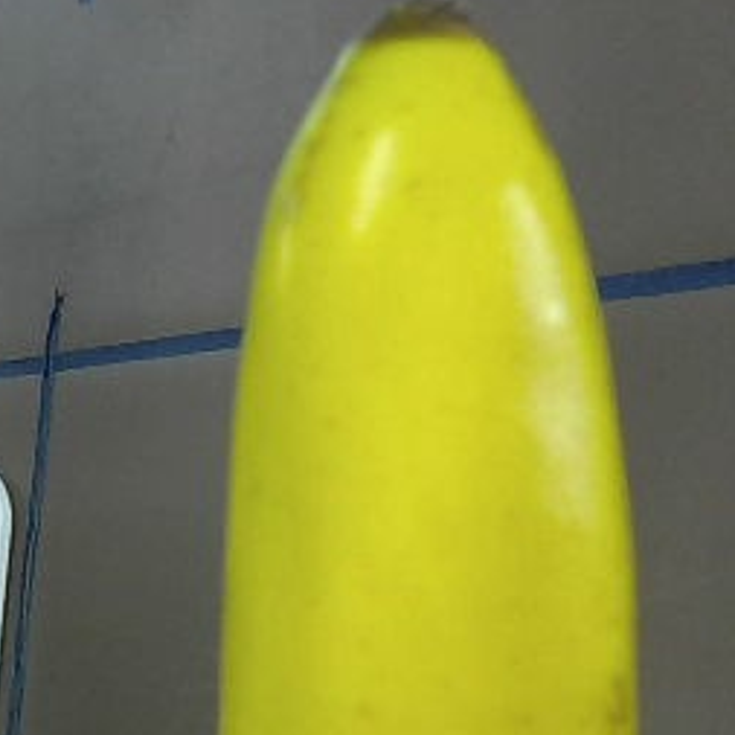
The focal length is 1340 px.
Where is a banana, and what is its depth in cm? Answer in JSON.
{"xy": [428, 733], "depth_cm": 11.5}
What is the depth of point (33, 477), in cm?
71.1
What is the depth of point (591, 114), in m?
0.529
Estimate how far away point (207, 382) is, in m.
0.640
